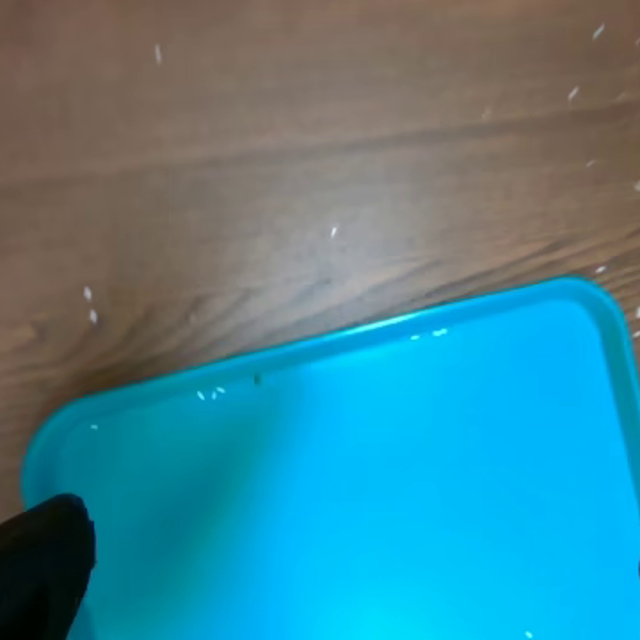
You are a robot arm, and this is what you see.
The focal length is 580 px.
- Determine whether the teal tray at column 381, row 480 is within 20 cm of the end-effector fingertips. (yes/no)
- no
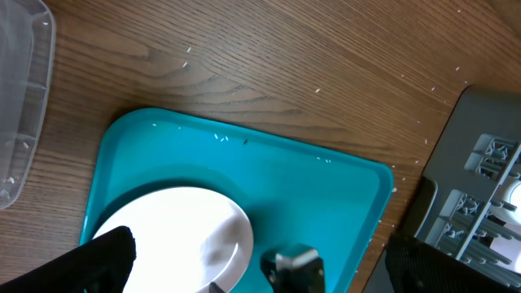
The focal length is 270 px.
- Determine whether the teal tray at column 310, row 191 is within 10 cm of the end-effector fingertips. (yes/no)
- no
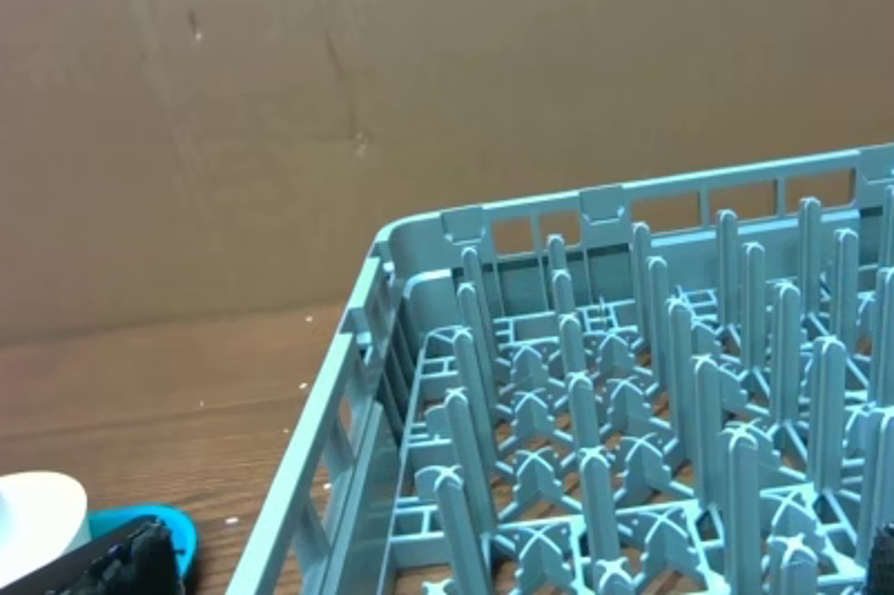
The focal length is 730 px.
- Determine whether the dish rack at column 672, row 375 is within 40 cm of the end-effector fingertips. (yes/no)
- yes
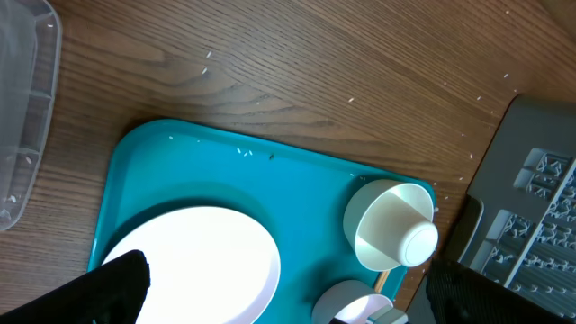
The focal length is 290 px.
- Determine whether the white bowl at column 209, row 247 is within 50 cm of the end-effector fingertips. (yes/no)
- yes
